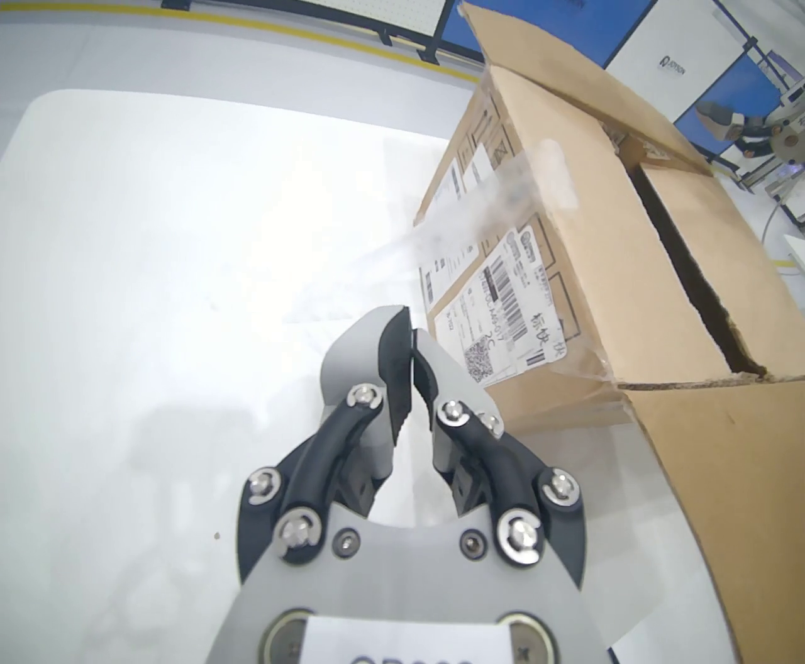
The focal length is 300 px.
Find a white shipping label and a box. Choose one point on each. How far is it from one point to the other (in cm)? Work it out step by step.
White shipping label: pixel (501, 328), depth ~ 18.6 cm
Box: pixel (649, 263), depth ~ 17.3 cm
Offset across the image ~ 9.4 cm
Depth offset = 18.6 - 17.3 = 1.3 cm
Straight-line distance = sqrt(offset across the image**2 + depth offset**2) = sqrt(9.4**2 + 1.3**2) = 9.5 cm
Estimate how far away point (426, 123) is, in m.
1.630
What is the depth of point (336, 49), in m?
1.653
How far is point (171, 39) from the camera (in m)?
1.263
